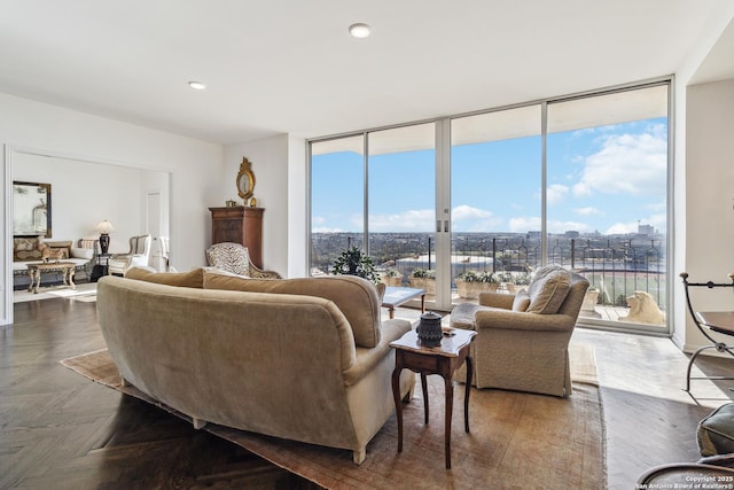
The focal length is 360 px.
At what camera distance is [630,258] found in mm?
3893

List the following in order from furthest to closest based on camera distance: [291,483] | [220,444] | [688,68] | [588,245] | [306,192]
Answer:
[306,192]
[588,245]
[688,68]
[220,444]
[291,483]

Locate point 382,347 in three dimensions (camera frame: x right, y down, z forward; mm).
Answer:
(76, 502, 1753)

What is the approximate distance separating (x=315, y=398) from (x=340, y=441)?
0.27m

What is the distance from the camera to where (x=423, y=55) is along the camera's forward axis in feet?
10.1

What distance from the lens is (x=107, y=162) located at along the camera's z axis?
4.89 m

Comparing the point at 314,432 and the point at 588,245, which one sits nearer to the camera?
the point at 314,432

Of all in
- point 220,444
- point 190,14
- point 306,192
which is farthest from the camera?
point 306,192

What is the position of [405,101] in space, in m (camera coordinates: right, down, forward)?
(0.45, -1.68, 4.18)

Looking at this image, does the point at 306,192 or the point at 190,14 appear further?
the point at 306,192

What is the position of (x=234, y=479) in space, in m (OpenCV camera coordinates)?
(-0.59, 1.03, 1.58)

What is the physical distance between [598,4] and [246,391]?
125 inches

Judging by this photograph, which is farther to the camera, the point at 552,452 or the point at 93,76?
the point at 93,76

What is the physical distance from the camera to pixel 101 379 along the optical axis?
2643mm

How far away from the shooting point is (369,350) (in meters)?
1.68

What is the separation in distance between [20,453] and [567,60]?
15.1 ft

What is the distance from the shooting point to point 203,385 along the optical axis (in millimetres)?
1741

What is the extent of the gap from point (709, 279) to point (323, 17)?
3.85 m

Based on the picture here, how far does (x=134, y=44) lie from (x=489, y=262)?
14.1 ft

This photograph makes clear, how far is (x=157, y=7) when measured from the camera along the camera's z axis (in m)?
2.42

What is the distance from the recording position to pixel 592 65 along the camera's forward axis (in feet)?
10.7

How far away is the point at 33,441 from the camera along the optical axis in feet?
6.13

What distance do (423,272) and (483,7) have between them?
330 centimetres
